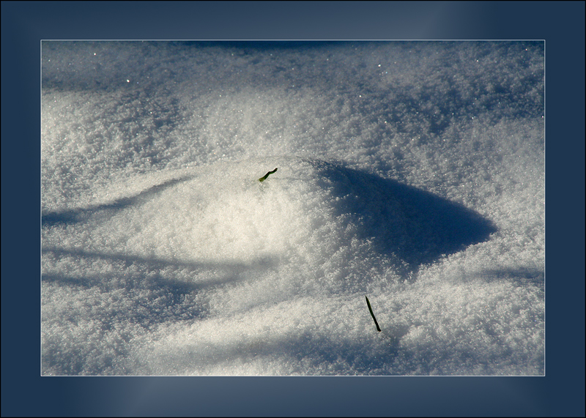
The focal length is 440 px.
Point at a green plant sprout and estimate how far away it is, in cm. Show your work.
Pixel: (372, 314)
Edge pixels: (365, 296), (379, 331)
Span in pixels = √((379 − 365)² + (331 − 296)²) = 38 px
Actual span ≈ 2.6 cm
Distance = focal length × actual span ÷ span in pixels = 440 × 2.6 ÷ 38 = 30.1 cm
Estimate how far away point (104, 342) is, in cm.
30.7
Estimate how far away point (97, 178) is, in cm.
38.7
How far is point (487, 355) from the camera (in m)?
0.295
